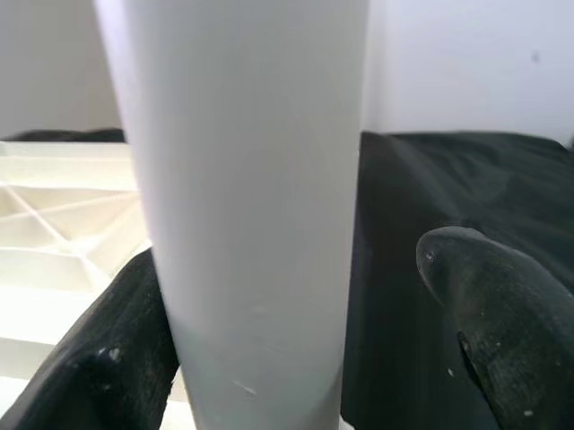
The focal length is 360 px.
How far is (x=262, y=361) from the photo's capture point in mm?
64

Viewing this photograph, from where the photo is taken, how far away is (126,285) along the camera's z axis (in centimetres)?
6.9

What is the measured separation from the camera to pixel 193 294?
0.061 meters

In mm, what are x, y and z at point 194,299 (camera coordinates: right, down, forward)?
(-16, 15, 61)

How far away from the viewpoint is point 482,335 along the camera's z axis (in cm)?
6.9

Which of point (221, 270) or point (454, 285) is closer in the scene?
point (221, 270)

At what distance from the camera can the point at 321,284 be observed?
0.061 meters

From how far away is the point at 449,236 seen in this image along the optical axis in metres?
0.089

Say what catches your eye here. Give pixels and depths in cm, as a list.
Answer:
- leg (251, 207): 5.4 cm

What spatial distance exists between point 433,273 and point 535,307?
0.093ft

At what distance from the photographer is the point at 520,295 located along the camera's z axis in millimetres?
65

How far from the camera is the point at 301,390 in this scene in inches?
2.79

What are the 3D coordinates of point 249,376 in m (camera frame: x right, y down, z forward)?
(-0.007, 0.030, 0.066)

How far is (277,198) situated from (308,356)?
0.106 ft

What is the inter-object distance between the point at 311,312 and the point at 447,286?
3.8 cm

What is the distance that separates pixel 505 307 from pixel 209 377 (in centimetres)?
5.7

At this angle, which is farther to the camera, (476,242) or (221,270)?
(476,242)
